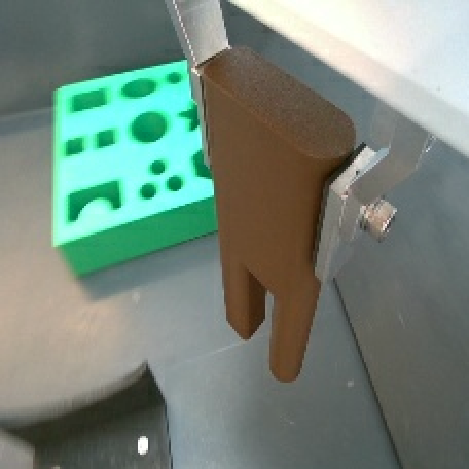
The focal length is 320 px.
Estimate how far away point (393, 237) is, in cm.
33.6
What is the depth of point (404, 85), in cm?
6.9
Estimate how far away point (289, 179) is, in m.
0.115
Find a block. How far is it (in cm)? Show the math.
Location: (130, 175)
Endpoints: (104, 79), (142, 254)
Size in pixels = sqrt((142 - 104)^2 + (254 - 79)^2) = 179 px
Real size ≈ 22.7 cm
Depth = focal length * real size / size in pixels = 320 * 22.7 / 179 = 40.6 cm
